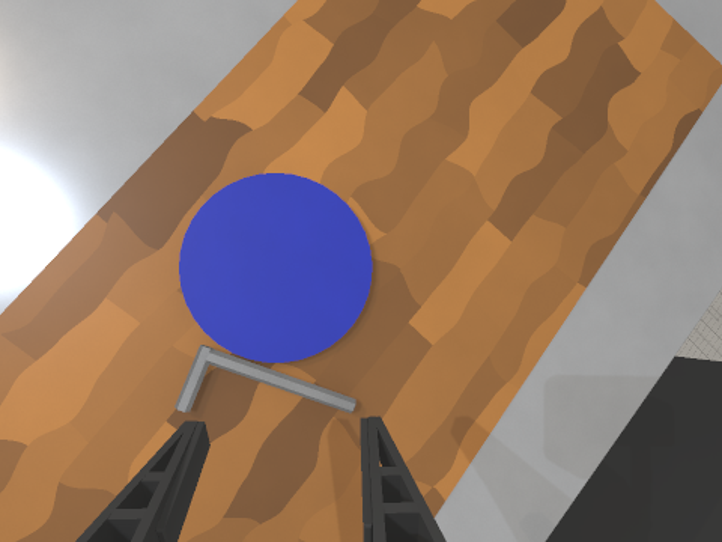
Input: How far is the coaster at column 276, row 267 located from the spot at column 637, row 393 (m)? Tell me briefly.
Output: About 0.200 m.
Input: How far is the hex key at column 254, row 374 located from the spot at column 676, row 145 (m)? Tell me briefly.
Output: About 0.260 m.
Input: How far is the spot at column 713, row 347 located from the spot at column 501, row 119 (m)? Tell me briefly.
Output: About 1.065 m.
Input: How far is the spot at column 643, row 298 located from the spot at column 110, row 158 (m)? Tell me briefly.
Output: About 0.276 m.
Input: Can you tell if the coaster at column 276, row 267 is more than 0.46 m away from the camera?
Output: Nope.
